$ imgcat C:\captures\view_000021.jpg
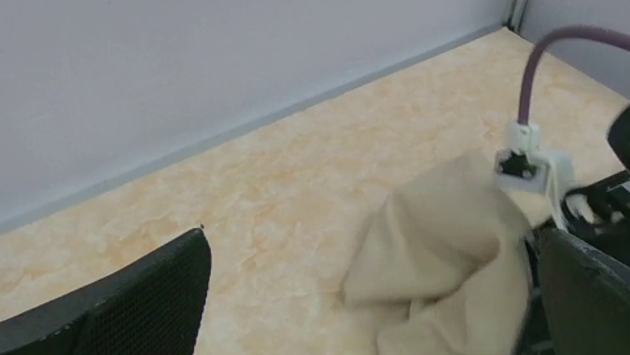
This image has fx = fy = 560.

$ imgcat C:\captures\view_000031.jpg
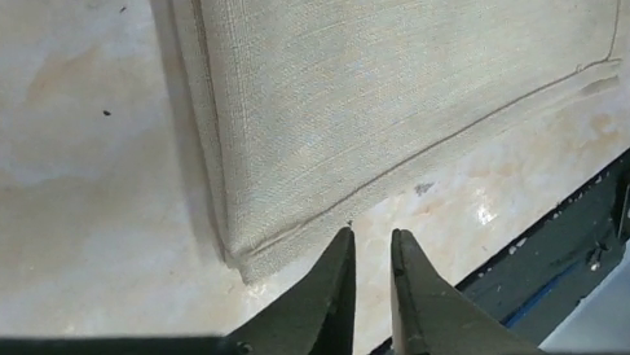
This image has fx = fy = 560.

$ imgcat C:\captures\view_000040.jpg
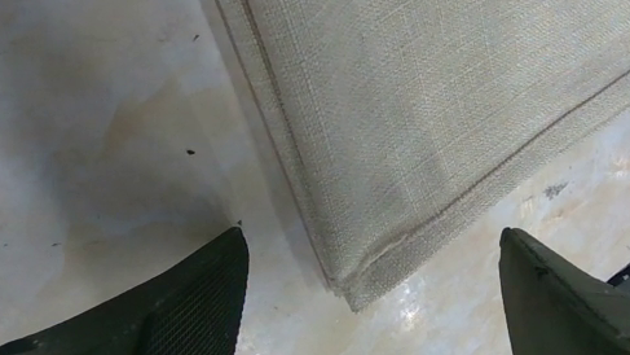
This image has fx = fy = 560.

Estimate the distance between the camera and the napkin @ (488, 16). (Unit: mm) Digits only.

168

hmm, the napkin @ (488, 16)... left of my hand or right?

right

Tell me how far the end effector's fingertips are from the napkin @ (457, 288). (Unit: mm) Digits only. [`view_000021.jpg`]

381

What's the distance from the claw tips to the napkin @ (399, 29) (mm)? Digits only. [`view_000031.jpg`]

94

